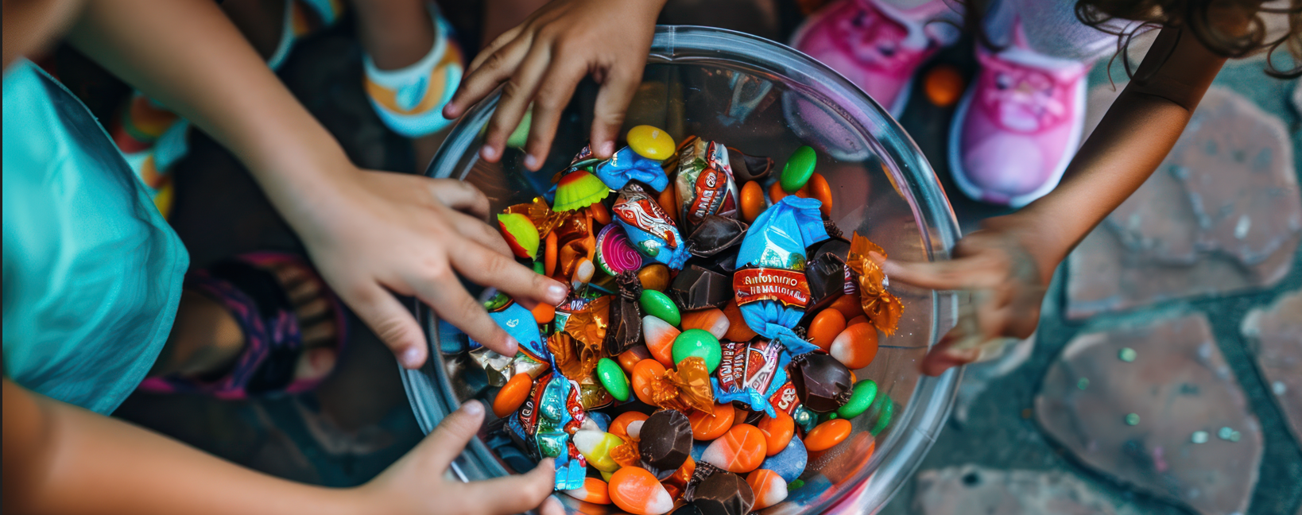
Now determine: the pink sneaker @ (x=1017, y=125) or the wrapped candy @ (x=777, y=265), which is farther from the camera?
the pink sneaker
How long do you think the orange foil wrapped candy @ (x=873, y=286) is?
4.7 cm
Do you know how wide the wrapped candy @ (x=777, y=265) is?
3.0 cm
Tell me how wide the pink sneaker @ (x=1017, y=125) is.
7.5 cm
